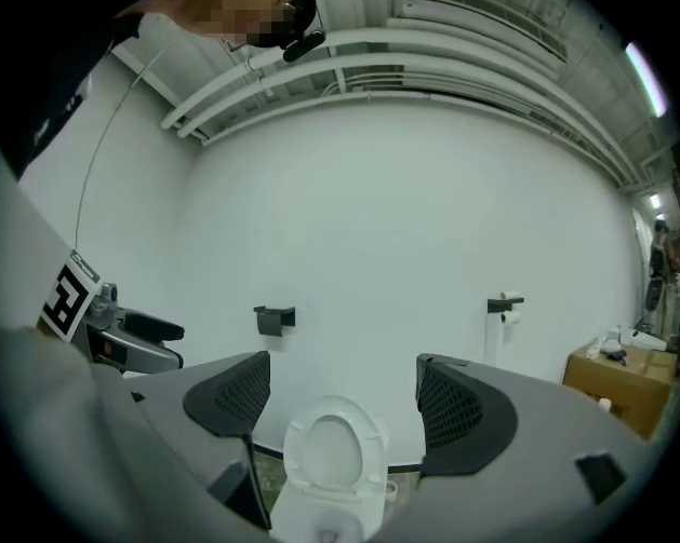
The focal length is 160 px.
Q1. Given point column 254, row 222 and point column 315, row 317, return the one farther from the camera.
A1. Point column 254, row 222

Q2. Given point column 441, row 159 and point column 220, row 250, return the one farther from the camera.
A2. Point column 220, row 250

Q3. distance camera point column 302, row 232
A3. About 81.8 centimeters

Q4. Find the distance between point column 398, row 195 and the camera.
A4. About 75.4 centimeters

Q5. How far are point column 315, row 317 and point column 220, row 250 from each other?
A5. About 76.5 centimeters

